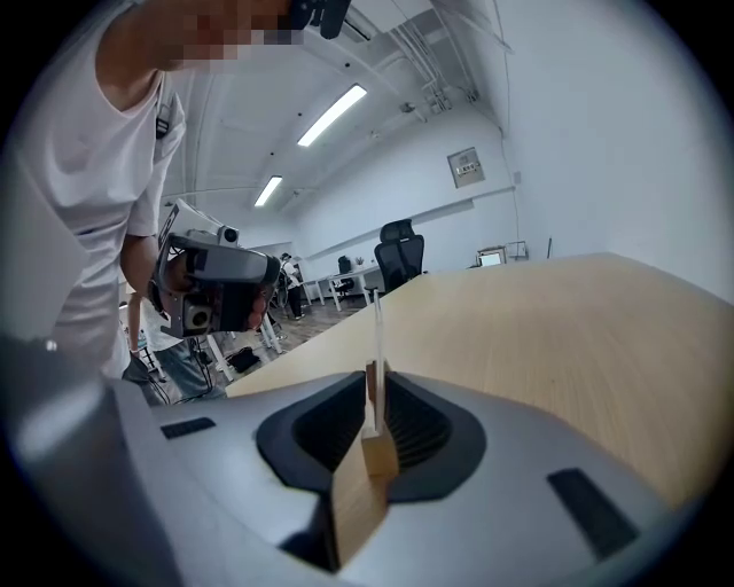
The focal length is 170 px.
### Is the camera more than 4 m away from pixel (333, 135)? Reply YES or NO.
NO

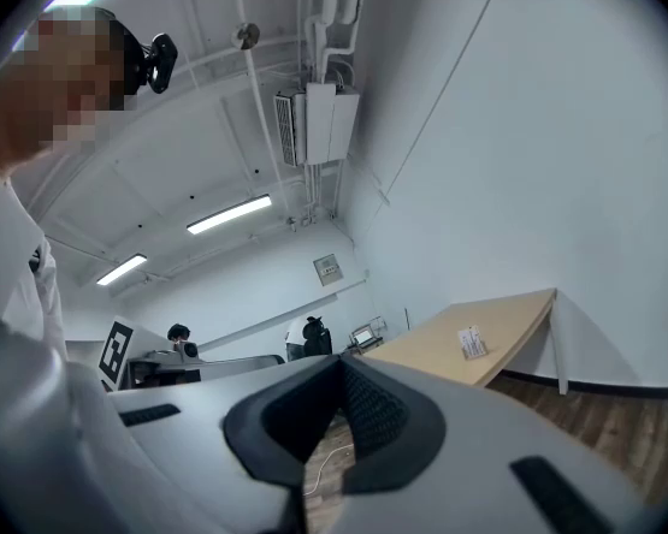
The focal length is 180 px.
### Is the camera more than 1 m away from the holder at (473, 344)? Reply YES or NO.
NO

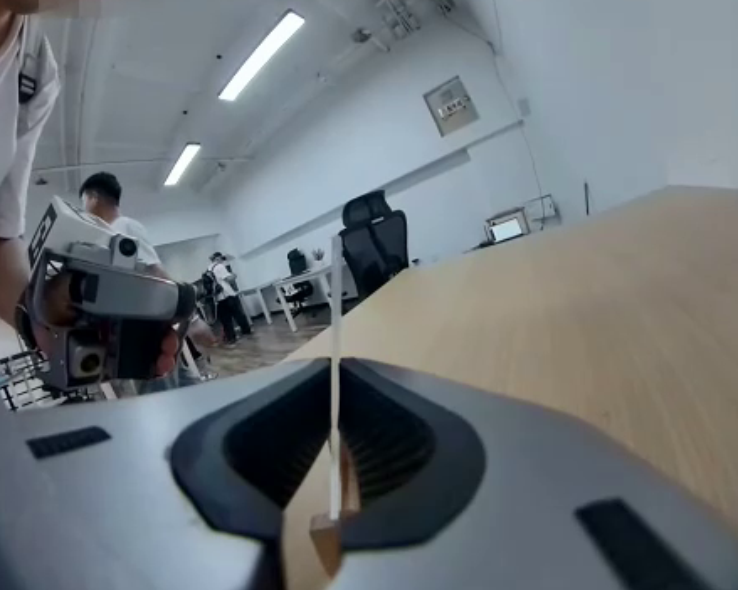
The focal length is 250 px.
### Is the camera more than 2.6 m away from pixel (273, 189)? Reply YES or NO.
YES

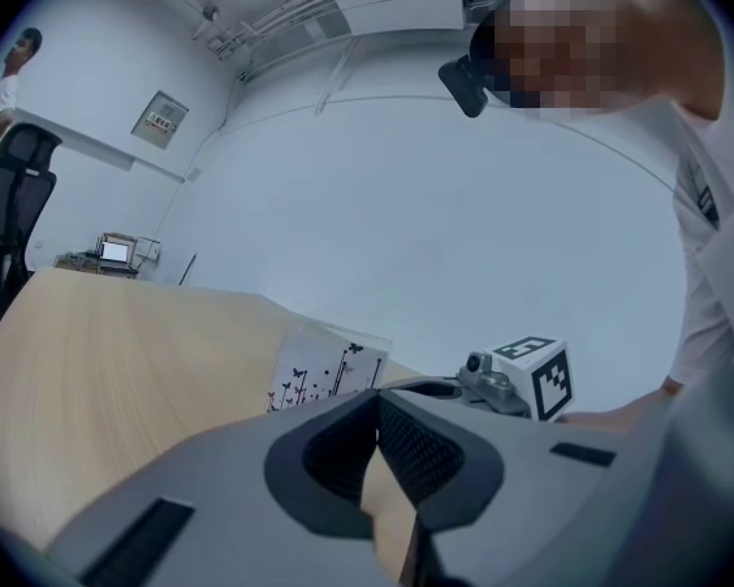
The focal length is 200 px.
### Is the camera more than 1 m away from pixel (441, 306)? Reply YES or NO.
NO

